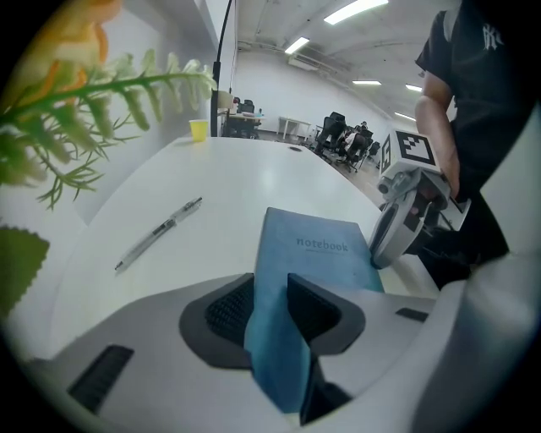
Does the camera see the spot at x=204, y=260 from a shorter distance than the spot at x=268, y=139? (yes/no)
Yes
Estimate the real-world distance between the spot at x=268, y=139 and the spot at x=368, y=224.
438.1 centimetres
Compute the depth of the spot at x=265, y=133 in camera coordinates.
435.4 centimetres
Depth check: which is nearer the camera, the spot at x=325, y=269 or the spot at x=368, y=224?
The spot at x=325, y=269
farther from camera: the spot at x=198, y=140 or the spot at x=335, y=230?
The spot at x=198, y=140
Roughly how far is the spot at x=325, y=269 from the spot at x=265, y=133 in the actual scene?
523.1 centimetres
